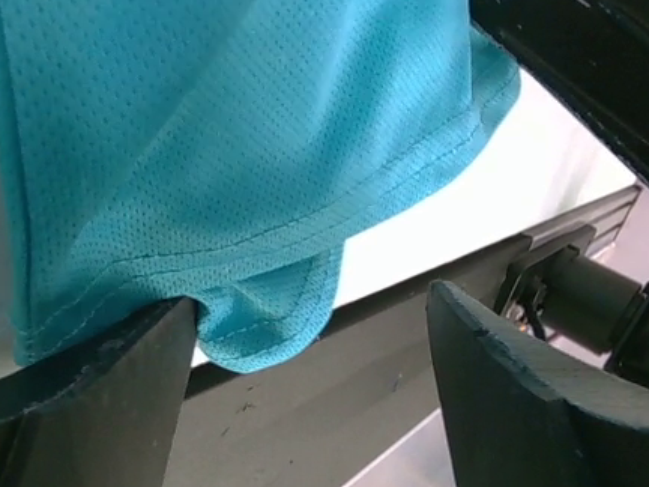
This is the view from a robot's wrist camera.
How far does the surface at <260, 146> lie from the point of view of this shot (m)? 0.120
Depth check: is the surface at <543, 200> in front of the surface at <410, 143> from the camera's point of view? No
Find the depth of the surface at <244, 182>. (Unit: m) 0.121
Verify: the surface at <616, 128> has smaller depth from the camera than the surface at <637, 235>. Yes
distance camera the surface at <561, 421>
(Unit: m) 0.073
